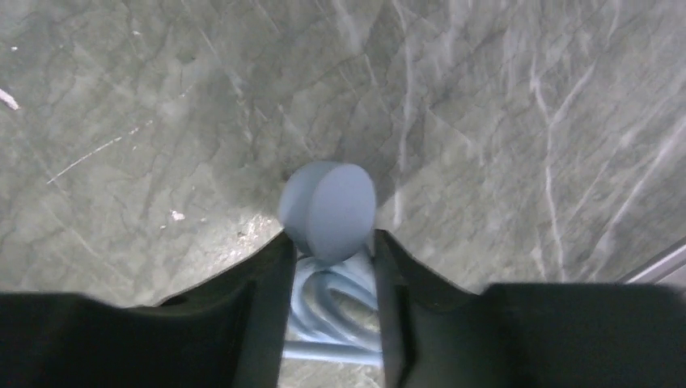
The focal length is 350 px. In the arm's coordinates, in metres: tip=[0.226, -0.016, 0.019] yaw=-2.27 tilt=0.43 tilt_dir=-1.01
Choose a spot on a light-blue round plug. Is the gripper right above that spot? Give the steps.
Light-blue round plug: at (328, 208)
Where the gripper would land: (335, 236)
Error right in the image ≈ -0.004 m
Error up in the image ≈ 0.020 m
Image right, in the arm's axes = (cos(yaw), sin(yaw)) = (cos(-2.27), sin(-2.27)) = (-0.644, -0.765)
Image up, in the arm's axes = (-sin(yaw), cos(yaw)) = (0.765, -0.644)
Move = error right × image right + error up × image up = -0.004 × (-0.644, -0.765) + 0.020 × (0.765, -0.644) = (0.018, -0.010) m
Goal = tip + move = (0.226, -0.016) + (0.018, -0.010) = (0.244, -0.026) m
Distance to move = √(0.018² + (-0.010)²) = 0.021 m
Lined up (within 0.02 m)? 0.021 ≥ 0.02, so no
